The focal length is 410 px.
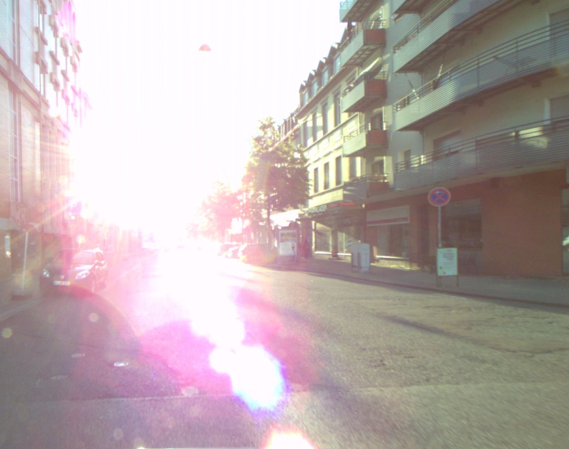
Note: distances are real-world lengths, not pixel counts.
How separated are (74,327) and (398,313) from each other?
7.20 metres

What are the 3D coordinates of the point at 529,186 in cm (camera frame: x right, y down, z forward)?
(793, -122, 1724)

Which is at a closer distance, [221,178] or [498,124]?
[498,124]

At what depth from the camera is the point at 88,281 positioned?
11.5 m

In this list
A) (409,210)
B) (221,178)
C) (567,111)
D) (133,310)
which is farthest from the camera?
(221,178)

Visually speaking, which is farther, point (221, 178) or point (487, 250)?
point (221, 178)

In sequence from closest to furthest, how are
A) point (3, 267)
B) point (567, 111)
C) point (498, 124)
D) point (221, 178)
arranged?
1. point (3, 267)
2. point (567, 111)
3. point (498, 124)
4. point (221, 178)

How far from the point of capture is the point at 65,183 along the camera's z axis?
23601 millimetres

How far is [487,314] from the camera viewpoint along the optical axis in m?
10.9

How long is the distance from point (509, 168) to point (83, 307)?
565 inches

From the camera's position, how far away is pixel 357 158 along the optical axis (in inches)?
1164

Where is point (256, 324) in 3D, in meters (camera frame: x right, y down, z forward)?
(-0.65, 2.01, 8.33)

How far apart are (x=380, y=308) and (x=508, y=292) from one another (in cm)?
536

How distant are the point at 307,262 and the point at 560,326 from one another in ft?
68.7

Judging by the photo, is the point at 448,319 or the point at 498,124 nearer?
the point at 448,319

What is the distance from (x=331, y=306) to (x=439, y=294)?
4.90 metres

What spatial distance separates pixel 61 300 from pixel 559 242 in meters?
16.4

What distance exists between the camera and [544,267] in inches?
664

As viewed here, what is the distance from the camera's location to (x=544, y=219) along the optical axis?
1693 cm

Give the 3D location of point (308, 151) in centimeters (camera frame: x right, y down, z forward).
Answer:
(152, -641, 3878)

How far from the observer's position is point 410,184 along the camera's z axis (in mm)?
20892

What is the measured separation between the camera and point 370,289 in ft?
51.9

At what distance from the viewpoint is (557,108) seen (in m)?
16.9
